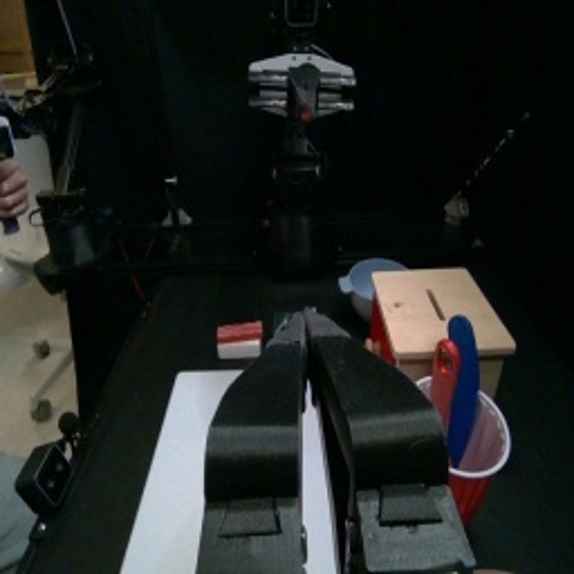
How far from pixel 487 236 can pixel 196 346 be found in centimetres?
67.3

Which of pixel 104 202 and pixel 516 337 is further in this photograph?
pixel 104 202

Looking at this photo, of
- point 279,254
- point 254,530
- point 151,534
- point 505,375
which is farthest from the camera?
point 279,254

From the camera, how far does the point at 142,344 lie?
0.64 meters

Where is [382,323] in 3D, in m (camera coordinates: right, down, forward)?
(0.131, 0.036, 0.480)

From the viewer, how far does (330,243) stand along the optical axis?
77.9cm

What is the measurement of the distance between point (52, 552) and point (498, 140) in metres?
0.94

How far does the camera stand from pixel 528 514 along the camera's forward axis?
1.273 ft

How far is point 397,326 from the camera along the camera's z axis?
0.45 meters

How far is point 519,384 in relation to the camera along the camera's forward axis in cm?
52.7

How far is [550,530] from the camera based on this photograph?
0.38m

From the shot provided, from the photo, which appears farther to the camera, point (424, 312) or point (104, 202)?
point (104, 202)

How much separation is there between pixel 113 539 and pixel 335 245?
1.879ft

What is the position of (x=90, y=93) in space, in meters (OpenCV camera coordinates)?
(-0.432, -0.323, 0.769)

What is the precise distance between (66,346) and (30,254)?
2.700ft

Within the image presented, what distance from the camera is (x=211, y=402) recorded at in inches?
20.91

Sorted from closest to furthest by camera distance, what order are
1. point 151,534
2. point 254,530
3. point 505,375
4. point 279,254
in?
point 254,530 < point 151,534 < point 505,375 < point 279,254

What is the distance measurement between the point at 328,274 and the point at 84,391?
858mm

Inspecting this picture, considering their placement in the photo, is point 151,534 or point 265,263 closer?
point 151,534

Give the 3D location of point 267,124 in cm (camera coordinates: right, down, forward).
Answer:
(-4.6, -30.2, 86.2)

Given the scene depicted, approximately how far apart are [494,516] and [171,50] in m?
0.89

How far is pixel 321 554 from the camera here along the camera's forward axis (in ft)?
1.20

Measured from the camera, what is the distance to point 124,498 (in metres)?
0.42
